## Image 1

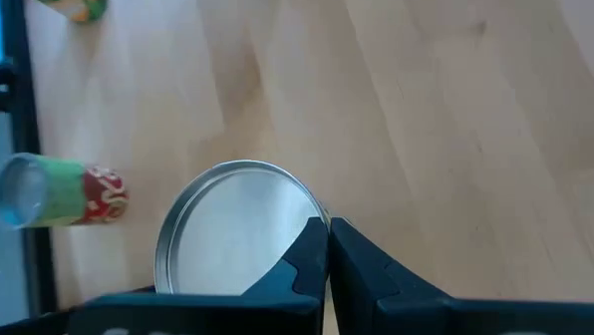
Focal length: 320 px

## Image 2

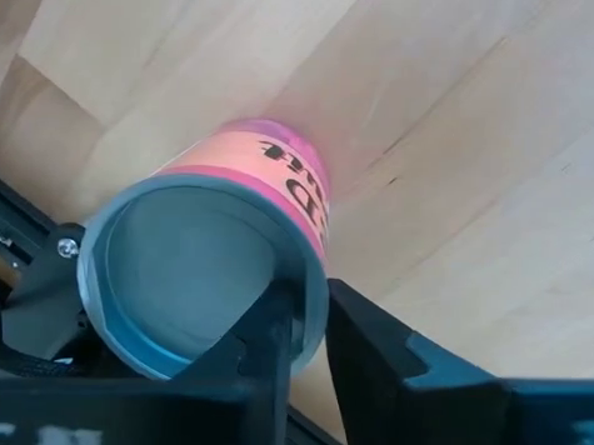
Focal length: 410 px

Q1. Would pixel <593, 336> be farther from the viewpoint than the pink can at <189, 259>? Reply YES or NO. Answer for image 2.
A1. YES.

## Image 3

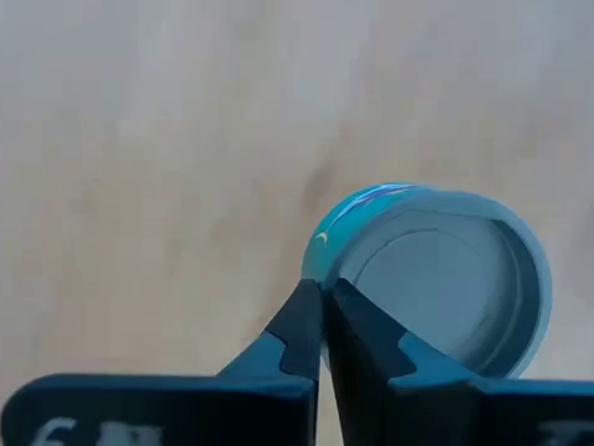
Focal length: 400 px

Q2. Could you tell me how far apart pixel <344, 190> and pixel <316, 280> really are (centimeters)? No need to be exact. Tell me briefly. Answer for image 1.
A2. Roughly 21 centimetres in a straight line.

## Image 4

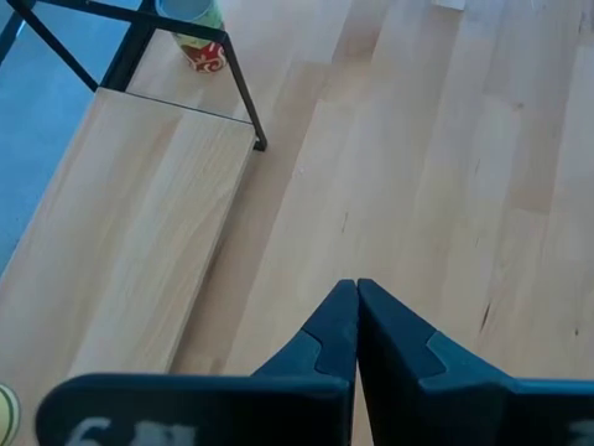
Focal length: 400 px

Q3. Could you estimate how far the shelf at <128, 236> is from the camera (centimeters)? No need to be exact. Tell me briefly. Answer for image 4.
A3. Looks like 42 centimetres.

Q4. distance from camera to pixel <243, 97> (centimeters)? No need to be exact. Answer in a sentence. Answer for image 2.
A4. It's 16 centimetres away.

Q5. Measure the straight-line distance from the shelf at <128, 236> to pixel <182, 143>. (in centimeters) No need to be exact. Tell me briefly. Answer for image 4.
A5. Best guess: 11 centimetres.

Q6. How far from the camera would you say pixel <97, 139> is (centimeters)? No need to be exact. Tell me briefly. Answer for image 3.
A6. Around 18 centimetres.

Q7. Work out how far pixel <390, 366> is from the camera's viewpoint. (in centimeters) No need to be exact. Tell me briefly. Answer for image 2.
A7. Maybe 6 centimetres.

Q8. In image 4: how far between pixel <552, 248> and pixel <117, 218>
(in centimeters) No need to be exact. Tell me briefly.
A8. Somewhere around 46 centimetres.

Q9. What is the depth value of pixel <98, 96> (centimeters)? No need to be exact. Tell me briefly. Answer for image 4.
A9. About 47 centimetres from the camera.

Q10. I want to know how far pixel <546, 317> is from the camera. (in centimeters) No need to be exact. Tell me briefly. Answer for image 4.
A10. Roughly 39 centimetres.

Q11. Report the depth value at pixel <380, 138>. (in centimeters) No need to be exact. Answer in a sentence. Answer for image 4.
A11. It's roughly 46 centimetres from the lens.

